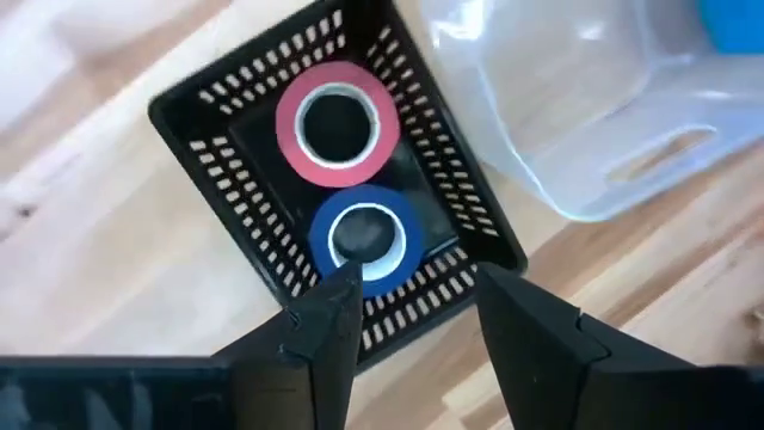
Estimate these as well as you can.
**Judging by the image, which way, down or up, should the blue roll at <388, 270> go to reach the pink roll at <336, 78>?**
up

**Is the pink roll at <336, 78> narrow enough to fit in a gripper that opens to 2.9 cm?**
No.

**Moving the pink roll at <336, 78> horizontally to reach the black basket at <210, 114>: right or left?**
left

